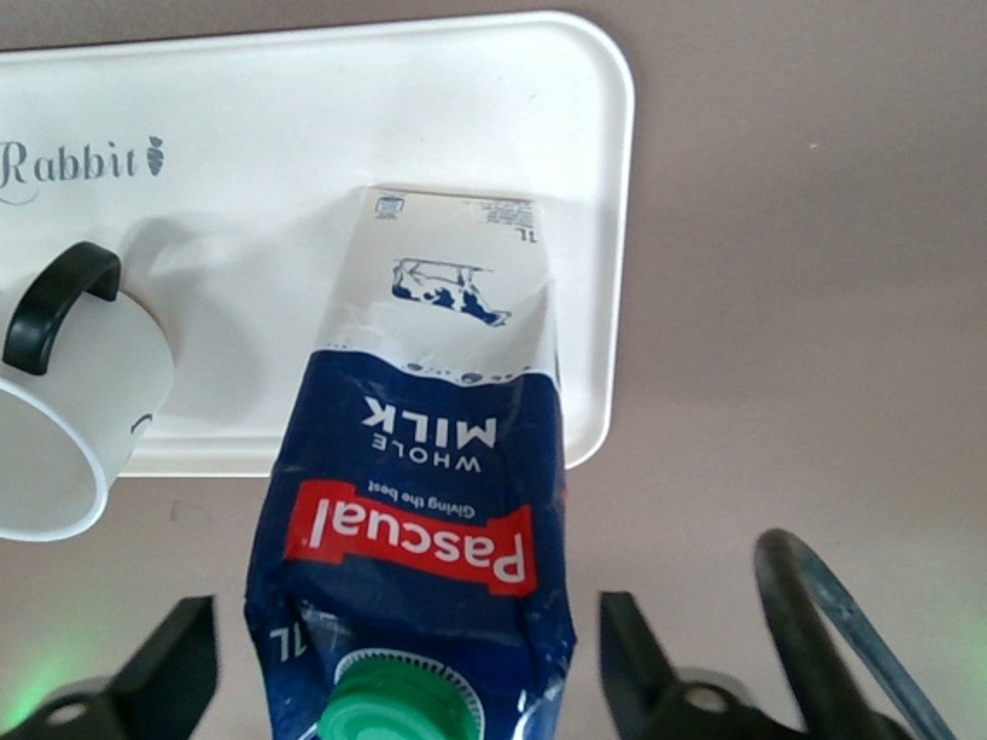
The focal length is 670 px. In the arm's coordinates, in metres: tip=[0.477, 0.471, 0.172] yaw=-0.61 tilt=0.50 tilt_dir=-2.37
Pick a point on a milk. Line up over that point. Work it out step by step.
Milk: pixel (429, 462)
Going straight down, the gripper lands at: (461, 282)
Offset right in the picture ~ 0.004 m
Offset up in the picture ~ 0.029 m (measured parallel to the ground, though from here the point appears below the landing spot)
Picture right, in the arm's axes = (cos(yaw), sin(yaw)) = (cos(-0.61), sin(-0.61)) = (0.820, -0.573)
Picture up, in the arm's axes = (-sin(yaw), cos(yaw)) = (0.573, 0.820)
Move = offset right * picture right + offset up * picture up = 0.004 * (0.820, -0.573) + 0.029 * (0.573, 0.820) = (0.020, 0.021) m
Target = tip + move = (0.477, 0.471) + (0.020, 0.021) = (0.497, 0.492) m
Distance to move = sqrt(0.020**2 + 0.021**2) = 0.029 m
Lined up already (within 0.02 m)? 0.029 >= 0.02, so no
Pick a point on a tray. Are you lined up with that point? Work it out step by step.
Tray: pixel (241, 135)
Going straight down, the gripper lands at: (461, 282)
Offset right in the picture ~ -0.087 m
Offset up in the picture ~ 0.066 m
Picture right, in the arm's axes = (cos(yaw), sin(yaw)) = (cos(-0.61), sin(-0.61)) = (0.820, -0.573)
Picture up, in the arm's axes = (-sin(yaw), cos(yaw)) = (0.573, 0.820)
Move = offset right * picture right + offset up * picture up = -0.087 * (0.820, -0.573) + 0.066 * (0.573, 0.820) = (-0.034, 0.104) m
Target = tip + move = (0.477, 0.471) + (-0.034, 0.104) = (0.443, 0.575) m
Distance to move = sqrt((-0.034)**2 + 0.104**2) = 0.109 m
Lined up (within 0.02 m)? 0.109 >= 0.02, so no
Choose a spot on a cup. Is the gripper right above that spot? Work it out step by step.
Cup: pixel (35, 431)
Going straight down, the gripper lands at: (461, 282)
Offset right in the picture ~ -0.178 m
Offset up in the picture ~ -0.042 m
Picture right, in the arm's axes = (cos(yaw), sin(yaw)) = (cos(-0.61), sin(-0.61)) = (0.820, -0.573)
Picture up, in the arm's axes = (-sin(yaw), cos(yaw)) = (0.573, 0.820)
Move = offset right * picture right + offset up * picture up = -0.178 * (0.820, -0.573) + (-0.042) * (0.573, 0.820) = (-0.170, 0.068) m
Target = tip + move = (0.477, 0.471) + (-0.170, 0.068) = (0.307, 0.539) m
Distance to move = sqrt((-0.170)**2 + 0.068**2) = 0.183 m
Lined up (within 0.02 m)? 0.183 >= 0.02, so no
